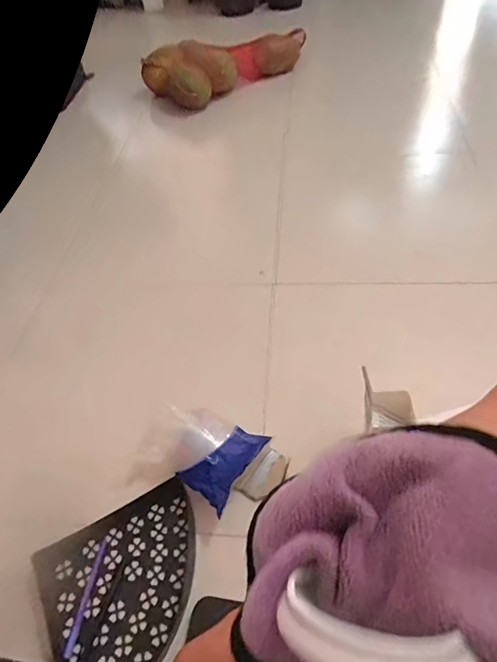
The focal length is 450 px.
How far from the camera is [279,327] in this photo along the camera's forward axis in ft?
3.642

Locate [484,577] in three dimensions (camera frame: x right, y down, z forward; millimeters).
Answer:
(80, 84, 152)

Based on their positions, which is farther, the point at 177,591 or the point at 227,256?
the point at 227,256

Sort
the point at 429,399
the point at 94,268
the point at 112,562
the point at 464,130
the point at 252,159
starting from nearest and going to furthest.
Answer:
the point at 112,562
the point at 429,399
the point at 94,268
the point at 464,130
the point at 252,159

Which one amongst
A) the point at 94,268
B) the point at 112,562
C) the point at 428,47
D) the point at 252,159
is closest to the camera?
the point at 112,562

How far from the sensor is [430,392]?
100.6cm

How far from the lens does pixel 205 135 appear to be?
5.145ft

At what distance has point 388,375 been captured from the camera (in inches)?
41.20

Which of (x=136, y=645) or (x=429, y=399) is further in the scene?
(x=429, y=399)

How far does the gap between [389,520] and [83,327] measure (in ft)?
4.063

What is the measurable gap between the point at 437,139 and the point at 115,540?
155.0 cm

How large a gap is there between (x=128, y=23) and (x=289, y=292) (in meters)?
1.313

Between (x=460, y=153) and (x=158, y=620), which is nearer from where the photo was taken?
(x=158, y=620)

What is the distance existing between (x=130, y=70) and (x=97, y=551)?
1.734 metres

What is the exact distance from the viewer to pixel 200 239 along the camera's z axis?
4.066 feet

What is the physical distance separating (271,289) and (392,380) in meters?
0.360

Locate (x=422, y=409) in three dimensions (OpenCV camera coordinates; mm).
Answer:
(395, 178, 1015)

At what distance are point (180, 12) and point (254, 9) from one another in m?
0.428

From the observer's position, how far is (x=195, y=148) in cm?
166.0

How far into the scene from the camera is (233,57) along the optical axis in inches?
51.80

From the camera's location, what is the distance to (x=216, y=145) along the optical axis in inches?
63.34

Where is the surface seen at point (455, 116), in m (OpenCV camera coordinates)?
(0.627, -0.649, 1.352)

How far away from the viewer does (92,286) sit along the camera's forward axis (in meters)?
1.282
